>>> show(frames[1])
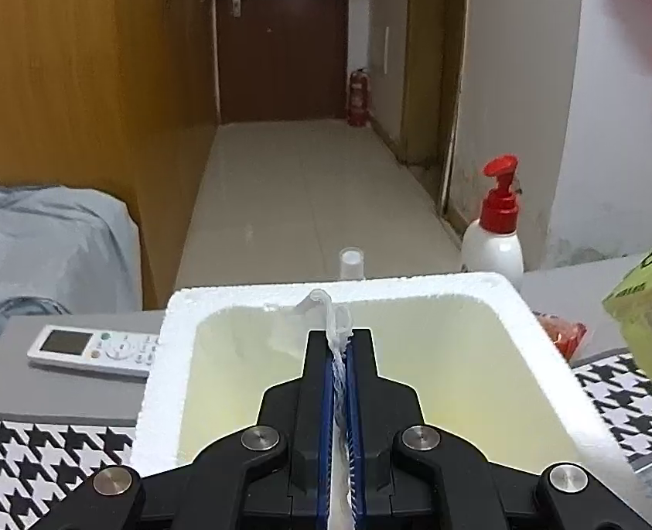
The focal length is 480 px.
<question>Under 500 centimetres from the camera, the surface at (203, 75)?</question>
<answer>Yes.</answer>
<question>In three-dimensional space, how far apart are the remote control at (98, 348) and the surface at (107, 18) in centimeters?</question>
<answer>99.4 centimetres.</answer>
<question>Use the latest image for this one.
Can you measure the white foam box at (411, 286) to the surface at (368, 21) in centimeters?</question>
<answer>366.4 centimetres.</answer>
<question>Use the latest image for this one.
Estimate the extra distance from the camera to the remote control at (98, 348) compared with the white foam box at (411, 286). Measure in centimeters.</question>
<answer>15.7 centimetres.</answer>
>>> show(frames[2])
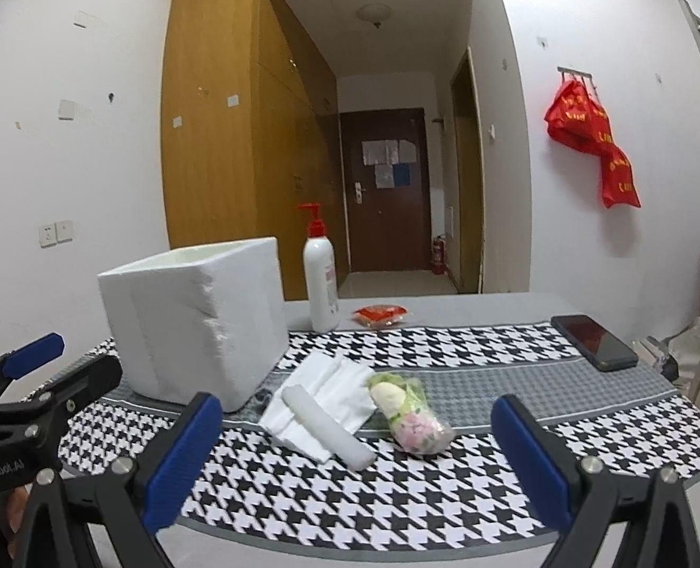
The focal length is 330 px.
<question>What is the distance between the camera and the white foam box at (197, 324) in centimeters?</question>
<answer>27.9 centimetres.</answer>
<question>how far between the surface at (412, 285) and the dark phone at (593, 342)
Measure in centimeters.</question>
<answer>308.3 centimetres.</answer>
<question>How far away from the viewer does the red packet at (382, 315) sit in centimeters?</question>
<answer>49.5 centimetres.</answer>
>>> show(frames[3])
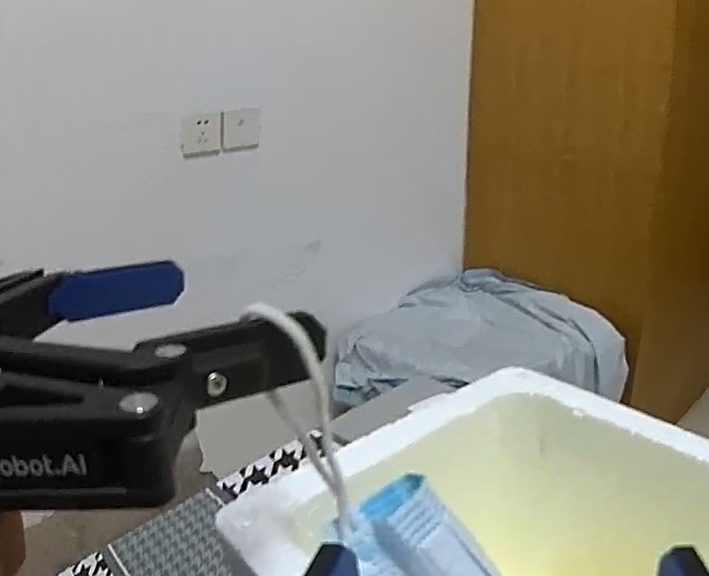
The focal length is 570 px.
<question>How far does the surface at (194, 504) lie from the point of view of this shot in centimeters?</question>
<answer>43.9 centimetres.</answer>
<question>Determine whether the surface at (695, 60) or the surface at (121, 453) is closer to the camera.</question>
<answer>The surface at (121, 453).</answer>
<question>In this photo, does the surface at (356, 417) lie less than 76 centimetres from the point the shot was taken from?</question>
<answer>Yes.</answer>
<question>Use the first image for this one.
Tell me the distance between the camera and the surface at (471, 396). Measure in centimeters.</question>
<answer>24.3 centimetres.</answer>
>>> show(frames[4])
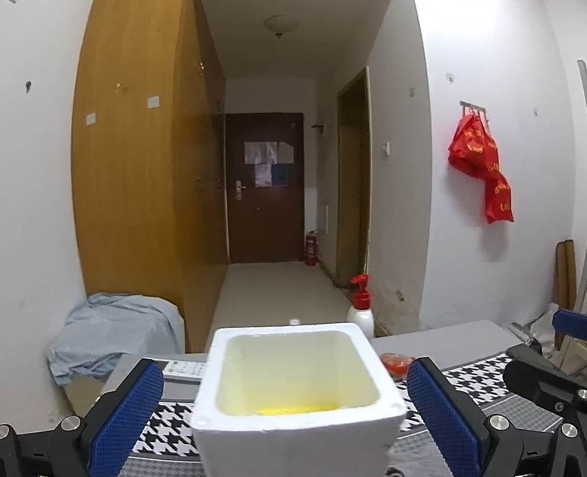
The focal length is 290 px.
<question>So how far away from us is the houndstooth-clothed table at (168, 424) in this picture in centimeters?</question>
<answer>34.5 centimetres.</answer>
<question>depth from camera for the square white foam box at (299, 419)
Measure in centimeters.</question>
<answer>19.2 centimetres.</answer>
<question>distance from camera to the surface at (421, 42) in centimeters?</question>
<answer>122.0 centimetres.</answer>
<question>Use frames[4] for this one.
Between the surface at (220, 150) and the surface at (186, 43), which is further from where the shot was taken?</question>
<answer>The surface at (220, 150).</answer>
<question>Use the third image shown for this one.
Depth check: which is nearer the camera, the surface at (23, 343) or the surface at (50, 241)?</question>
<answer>The surface at (23, 343).</answer>
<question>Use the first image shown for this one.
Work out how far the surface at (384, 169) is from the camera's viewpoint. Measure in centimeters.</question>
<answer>283.0 centimetres.</answer>
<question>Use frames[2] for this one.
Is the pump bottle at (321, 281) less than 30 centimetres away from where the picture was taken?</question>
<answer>No.</answer>
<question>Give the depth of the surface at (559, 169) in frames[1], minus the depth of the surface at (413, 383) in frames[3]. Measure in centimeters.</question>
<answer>69.8 centimetres.</answer>
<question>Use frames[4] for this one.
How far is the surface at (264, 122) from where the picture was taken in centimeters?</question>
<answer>367.6 centimetres.</answer>
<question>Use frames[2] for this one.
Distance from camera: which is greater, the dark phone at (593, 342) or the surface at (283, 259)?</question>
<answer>The surface at (283, 259).</answer>
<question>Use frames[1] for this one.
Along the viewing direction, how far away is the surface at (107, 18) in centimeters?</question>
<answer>101.1 centimetres.</answer>
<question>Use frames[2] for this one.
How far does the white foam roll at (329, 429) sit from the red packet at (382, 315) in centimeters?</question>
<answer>26.2 centimetres.</answer>
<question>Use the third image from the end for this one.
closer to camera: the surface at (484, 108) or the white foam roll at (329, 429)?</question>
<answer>The white foam roll at (329, 429).</answer>
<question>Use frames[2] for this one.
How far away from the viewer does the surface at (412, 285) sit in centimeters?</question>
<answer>340.9 centimetres.</answer>
